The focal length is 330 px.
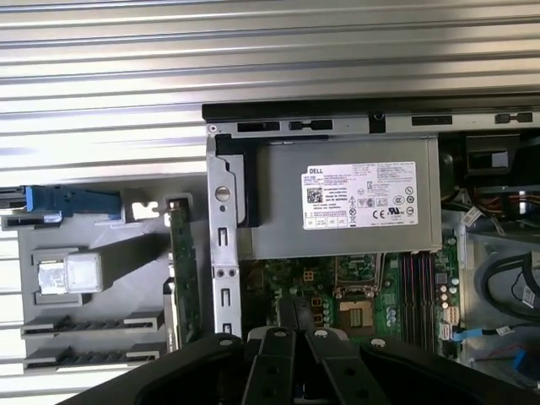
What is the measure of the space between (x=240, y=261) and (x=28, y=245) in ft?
0.960

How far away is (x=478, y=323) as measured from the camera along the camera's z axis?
38.5 centimetres

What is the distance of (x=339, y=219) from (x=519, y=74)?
12.85 inches

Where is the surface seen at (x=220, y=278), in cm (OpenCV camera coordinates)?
(-3.1, 4.5, 20.8)

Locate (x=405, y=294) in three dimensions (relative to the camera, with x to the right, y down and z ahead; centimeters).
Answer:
(14.8, 9.6, 36.5)

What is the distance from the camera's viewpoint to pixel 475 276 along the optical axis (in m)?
0.382

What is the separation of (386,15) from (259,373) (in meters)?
0.416

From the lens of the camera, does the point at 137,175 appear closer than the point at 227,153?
No

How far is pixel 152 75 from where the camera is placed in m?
0.377

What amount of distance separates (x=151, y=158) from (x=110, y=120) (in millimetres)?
64

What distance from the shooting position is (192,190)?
37.6 centimetres

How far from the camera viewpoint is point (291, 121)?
213 mm

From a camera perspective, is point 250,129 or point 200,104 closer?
point 250,129

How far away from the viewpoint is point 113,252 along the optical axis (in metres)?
0.261

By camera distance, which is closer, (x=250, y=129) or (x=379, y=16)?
(x=250, y=129)

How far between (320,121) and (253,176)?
0.181 feet

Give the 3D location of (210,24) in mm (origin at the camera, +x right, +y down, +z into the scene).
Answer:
(-69, -207, 377)

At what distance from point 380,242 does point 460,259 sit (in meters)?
0.212

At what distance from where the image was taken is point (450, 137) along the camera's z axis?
0.231 meters

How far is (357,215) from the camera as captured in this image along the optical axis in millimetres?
225

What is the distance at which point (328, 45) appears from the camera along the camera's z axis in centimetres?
37.8
